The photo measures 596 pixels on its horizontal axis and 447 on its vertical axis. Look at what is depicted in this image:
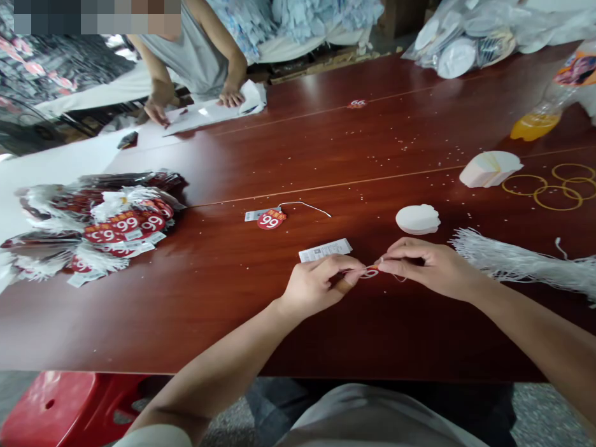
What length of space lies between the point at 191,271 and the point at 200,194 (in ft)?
1.009

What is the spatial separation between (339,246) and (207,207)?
416 millimetres

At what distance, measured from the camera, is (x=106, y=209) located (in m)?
0.565

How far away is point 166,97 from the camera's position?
1119 millimetres

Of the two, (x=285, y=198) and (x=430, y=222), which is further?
(x=285, y=198)

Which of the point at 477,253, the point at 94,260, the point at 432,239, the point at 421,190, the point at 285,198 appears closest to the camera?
the point at 477,253

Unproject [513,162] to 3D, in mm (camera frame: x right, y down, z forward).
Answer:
(371, -140, 305)

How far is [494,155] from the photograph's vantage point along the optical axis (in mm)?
323

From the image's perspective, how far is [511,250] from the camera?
278mm

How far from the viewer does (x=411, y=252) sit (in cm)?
24.2

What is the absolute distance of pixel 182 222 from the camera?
598 millimetres

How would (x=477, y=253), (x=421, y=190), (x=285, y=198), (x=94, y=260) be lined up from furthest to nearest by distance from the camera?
(x=94, y=260)
(x=285, y=198)
(x=421, y=190)
(x=477, y=253)

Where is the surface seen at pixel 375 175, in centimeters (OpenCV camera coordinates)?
(18.6, -15.1, 45.9)

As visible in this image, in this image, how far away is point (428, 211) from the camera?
33.1 cm

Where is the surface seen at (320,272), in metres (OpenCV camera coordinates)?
(0.029, 0.082, 0.245)

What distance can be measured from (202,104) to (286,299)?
4.307 ft

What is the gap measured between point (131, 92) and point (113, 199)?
2632 mm

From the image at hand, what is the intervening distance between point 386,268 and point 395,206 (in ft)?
0.701

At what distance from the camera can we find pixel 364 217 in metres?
0.400

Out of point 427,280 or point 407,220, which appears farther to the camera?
point 407,220

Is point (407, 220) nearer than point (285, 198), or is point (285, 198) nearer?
point (407, 220)

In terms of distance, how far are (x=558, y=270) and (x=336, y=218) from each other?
1.162 ft

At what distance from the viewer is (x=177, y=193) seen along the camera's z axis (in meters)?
0.683
